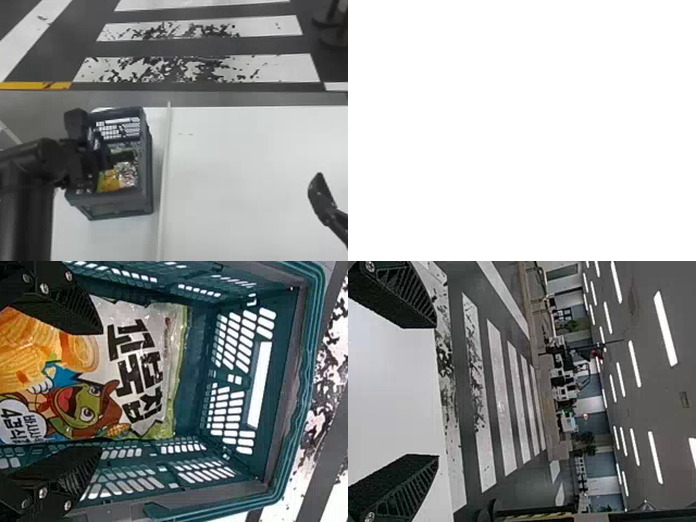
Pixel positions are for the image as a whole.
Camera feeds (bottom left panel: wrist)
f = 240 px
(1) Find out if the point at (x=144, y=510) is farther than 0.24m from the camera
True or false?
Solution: False.
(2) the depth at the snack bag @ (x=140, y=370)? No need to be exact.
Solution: 25cm.
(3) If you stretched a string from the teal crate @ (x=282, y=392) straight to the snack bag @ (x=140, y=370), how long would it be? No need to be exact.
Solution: Close to 14cm.
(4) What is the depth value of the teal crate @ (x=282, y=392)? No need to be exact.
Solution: 20cm or so.
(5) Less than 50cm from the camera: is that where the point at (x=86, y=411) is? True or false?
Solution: True.
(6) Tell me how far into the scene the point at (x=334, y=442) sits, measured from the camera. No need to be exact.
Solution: The point at (x=334, y=442) sits about 175cm away.
